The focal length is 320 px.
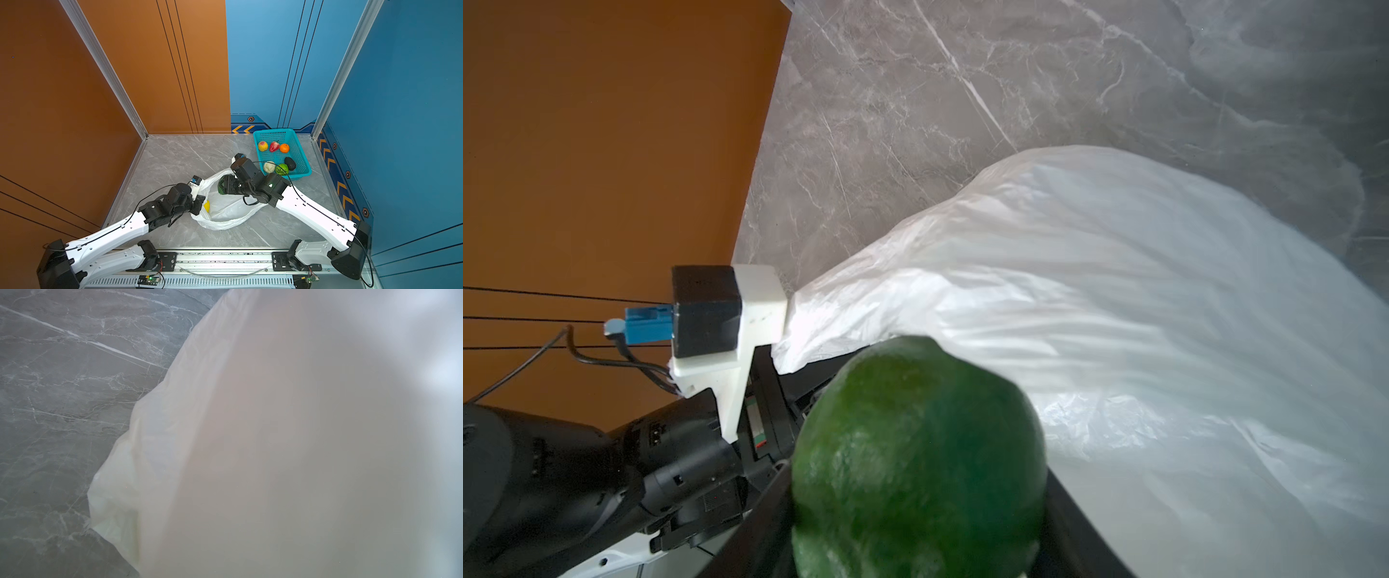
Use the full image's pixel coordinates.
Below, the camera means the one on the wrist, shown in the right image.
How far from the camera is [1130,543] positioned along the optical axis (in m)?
0.238

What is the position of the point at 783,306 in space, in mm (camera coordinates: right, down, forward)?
(-67, 11, 163)

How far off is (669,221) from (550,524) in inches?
20.14

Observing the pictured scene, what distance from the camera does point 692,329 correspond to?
0.149 metres

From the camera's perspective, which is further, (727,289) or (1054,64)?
(1054,64)

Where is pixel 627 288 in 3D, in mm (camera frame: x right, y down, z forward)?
(-481, 8, 536)

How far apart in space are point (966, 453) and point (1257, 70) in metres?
0.379

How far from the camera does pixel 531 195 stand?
441 mm

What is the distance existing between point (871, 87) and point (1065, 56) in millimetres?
271

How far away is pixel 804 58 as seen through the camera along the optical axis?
58.6 centimetres

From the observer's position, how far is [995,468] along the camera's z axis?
0.069 metres

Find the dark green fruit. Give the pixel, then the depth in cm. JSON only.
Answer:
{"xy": [918, 450], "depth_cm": 6.7}

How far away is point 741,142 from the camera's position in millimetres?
623

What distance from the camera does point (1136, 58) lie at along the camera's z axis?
0.307m

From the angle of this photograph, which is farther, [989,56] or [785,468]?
[989,56]

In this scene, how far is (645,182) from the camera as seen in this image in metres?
0.529

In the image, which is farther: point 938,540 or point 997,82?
point 997,82

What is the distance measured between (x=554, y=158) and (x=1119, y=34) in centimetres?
71.9
